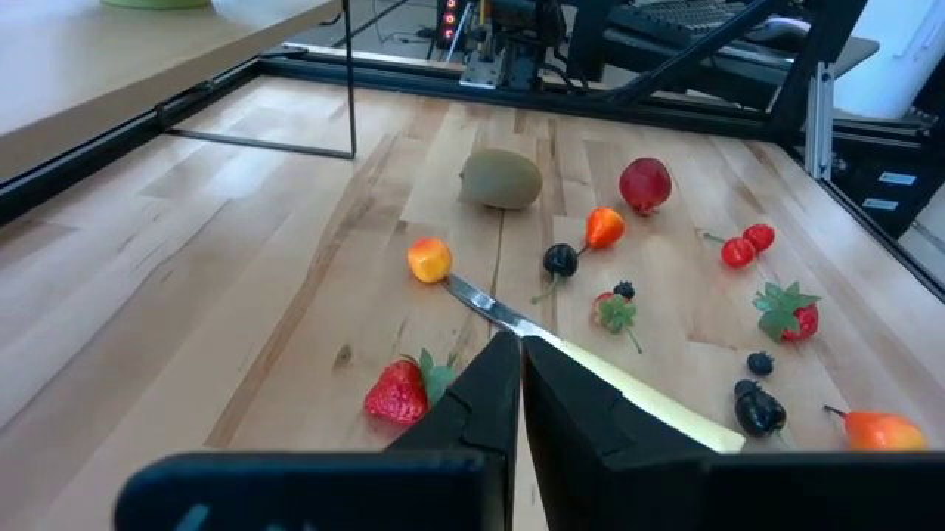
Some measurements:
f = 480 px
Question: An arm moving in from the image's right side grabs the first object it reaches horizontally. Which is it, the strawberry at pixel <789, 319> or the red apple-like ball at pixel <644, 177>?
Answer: the strawberry

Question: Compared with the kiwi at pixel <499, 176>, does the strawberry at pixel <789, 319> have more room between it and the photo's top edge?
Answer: yes

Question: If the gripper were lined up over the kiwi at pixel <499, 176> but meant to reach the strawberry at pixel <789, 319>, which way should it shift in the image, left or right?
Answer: right

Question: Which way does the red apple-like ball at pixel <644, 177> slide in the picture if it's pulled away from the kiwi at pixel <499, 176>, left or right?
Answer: right

